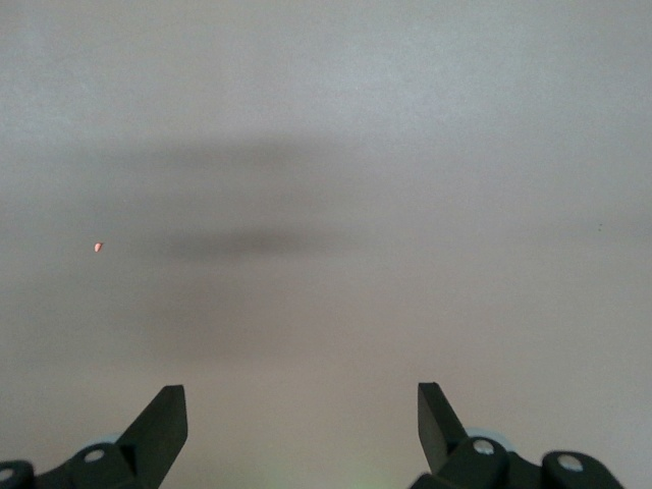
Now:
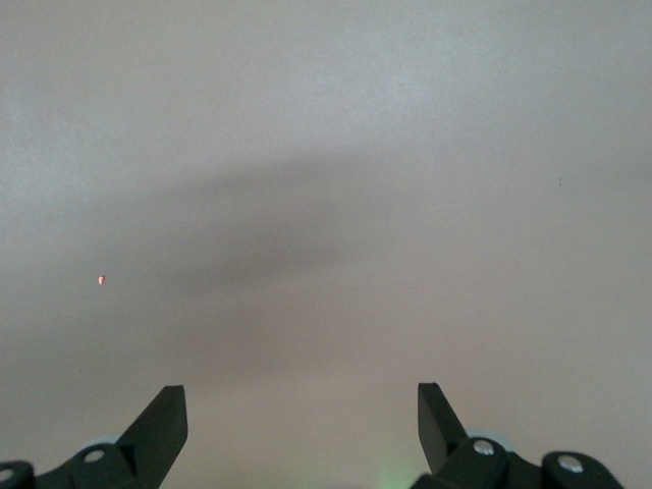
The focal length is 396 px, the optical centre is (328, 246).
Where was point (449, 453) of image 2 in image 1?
on the gripper
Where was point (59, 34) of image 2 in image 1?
out of view
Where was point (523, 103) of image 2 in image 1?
[580, 140]
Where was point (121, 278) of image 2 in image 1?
[120, 248]
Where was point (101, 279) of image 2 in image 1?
[97, 246]
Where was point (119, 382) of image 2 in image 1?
[97, 357]
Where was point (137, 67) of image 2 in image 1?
[180, 23]
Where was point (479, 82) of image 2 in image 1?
[541, 110]
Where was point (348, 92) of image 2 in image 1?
[404, 94]
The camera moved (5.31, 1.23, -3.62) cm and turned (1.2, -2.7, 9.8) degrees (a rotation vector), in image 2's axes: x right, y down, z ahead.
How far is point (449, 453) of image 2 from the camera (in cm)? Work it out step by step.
Match in image 1: it moves with the camera, so can't triangulate
Depth by eye ≈ 11.3 cm
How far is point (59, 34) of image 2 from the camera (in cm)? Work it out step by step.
Match in image 1: out of view, so can't triangulate
Depth by eye ≈ 46.9 cm
